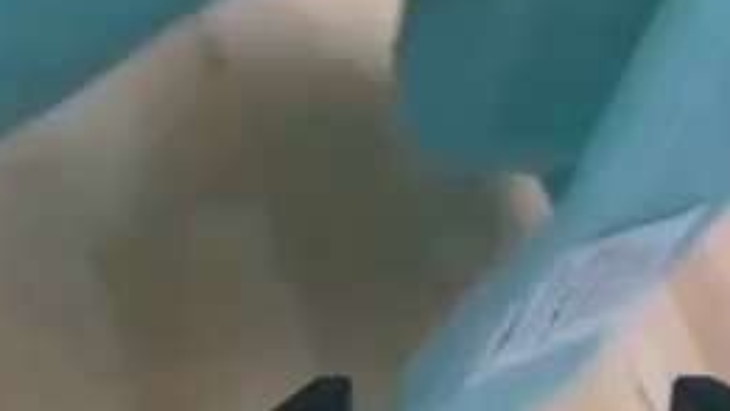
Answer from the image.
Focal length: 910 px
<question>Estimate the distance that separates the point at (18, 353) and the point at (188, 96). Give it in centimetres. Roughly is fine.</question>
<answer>approximately 9 centimetres</answer>
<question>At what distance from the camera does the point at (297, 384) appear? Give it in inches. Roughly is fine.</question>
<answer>approximately 9 inches</answer>
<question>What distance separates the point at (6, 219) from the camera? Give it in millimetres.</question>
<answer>approximately 227 millimetres</answer>
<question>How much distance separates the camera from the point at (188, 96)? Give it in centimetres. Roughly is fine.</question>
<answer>approximately 26 centimetres</answer>
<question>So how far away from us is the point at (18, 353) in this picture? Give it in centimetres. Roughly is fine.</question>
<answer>approximately 21 centimetres</answer>
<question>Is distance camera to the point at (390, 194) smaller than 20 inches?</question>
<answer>yes</answer>
